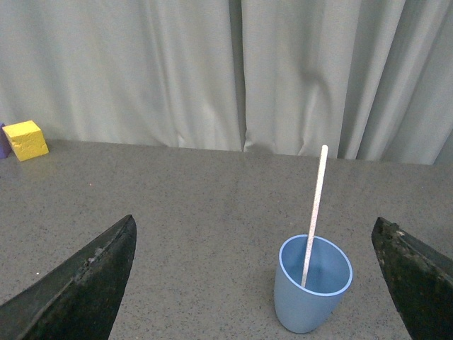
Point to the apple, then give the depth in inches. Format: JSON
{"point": null, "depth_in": null}
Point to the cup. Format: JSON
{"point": [311, 293]}
